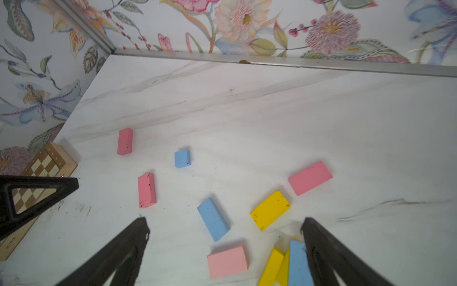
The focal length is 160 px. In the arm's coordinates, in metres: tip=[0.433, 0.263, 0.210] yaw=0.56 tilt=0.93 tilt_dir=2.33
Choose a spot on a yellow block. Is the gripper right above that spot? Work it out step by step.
Yellow block: pixel (273, 206)
Going straight down, the gripper lands at: (253, 221)
Gap right in the image ≈ 0.034 m
Gap up in the image ≈ 0.021 m
Image right, in the arm's axes = (cos(yaw), sin(yaw)) = (cos(0.56), sin(0.56)) = (0.847, 0.531)
Image up, in the arm's axes = (-sin(yaw), cos(yaw)) = (-0.531, 0.847)
Move = gap right × image right + gap up × image up = 0.034 × (0.847, 0.531) + 0.021 × (-0.531, 0.847) = (0.018, 0.036) m
Target = tip + move = (0.433, 0.263) + (0.018, 0.036) = (0.451, 0.299) m
Length of the move = √(0.018² + 0.036²) = 0.040 m
Lined up (within 0.02 m)? 0.040 ≥ 0.02, so no
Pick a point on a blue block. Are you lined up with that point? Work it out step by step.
Blue block: pixel (218, 227)
Going straight down, the gripper lands at: (253, 221)
Gap right in the image ≈ -0.058 m
Gap up in the image ≈ -0.010 m
Image right, in the arm's axes = (cos(yaw), sin(yaw)) = (cos(0.56), sin(0.56)) = (0.847, 0.531)
Image up, in the arm's axes = (-sin(yaw), cos(yaw)) = (-0.531, 0.847)
Move = gap right × image right + gap up × image up = -0.058 × (0.847, 0.531) + (-0.010) × (-0.531, 0.847) = (-0.044, -0.039) m
Target = tip + move = (0.433, 0.263) + (-0.044, -0.039) = (0.389, 0.224) m
Length of the move = √((-0.044)² + (-0.039)²) = 0.059 m
Lined up (within 0.02 m)? 0.059 ≥ 0.02, so no
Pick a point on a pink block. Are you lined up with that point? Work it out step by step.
Pink block: pixel (316, 175)
Going straight down, the gripper lands at: (253, 221)
Gap right in the image ≈ 0.106 m
Gap up in the image ≈ 0.064 m
Image right, in the arm's axes = (cos(yaw), sin(yaw)) = (cos(0.56), sin(0.56)) = (0.847, 0.531)
Image up, in the arm's axes = (-sin(yaw), cos(yaw)) = (-0.531, 0.847)
Move = gap right × image right + gap up × image up = 0.106 × (0.847, 0.531) + 0.064 × (-0.531, 0.847) = (0.056, 0.110) m
Target = tip + move = (0.433, 0.263) + (0.056, 0.110) = (0.489, 0.373) m
Length of the move = √(0.056² + 0.110²) = 0.123 m
Lined up (within 0.02 m)? 0.123 ≥ 0.02, so no
